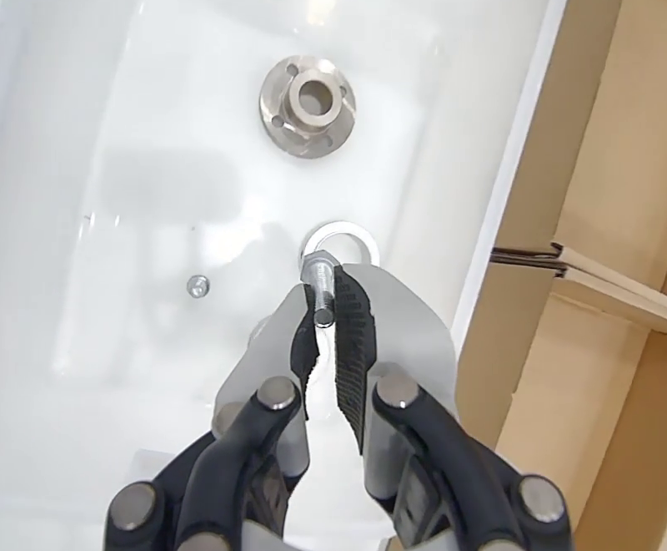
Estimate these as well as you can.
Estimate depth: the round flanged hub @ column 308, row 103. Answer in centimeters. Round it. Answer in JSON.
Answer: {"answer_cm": 23}
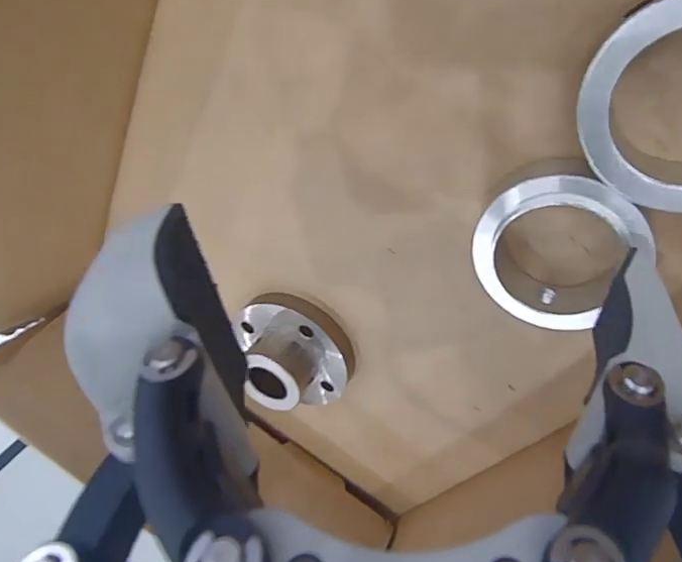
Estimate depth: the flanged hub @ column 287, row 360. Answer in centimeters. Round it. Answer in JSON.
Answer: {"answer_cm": 20}
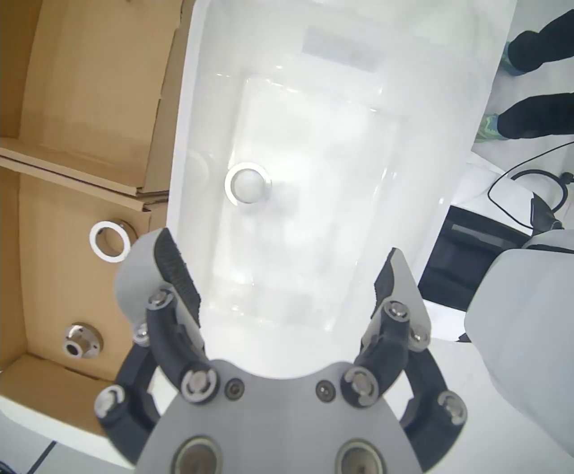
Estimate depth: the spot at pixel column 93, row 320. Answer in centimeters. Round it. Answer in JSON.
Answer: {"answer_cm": 28}
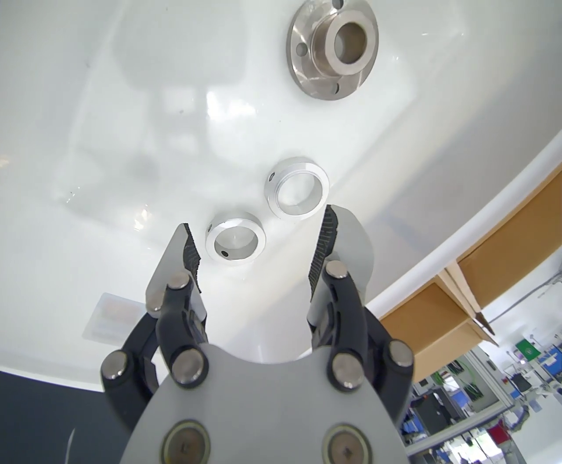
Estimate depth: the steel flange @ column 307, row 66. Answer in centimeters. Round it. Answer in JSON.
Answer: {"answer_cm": 12}
